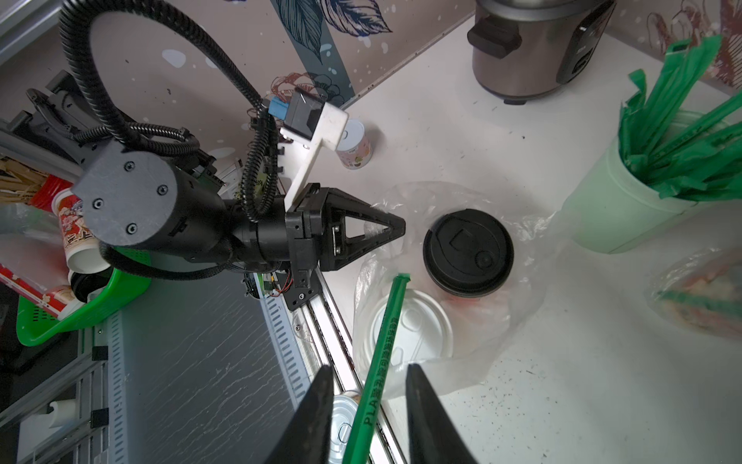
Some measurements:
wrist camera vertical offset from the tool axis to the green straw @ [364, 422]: The green straw @ [364, 422] is 6.1 cm down.
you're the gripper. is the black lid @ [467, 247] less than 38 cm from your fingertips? Yes.
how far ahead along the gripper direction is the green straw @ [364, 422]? 1.9 cm or so.
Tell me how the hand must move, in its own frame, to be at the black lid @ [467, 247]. It's 9.7 cm to the right, 4.4 cm down and 16.5 cm forward.
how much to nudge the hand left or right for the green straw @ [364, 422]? 0.3 cm to the left, roughly.
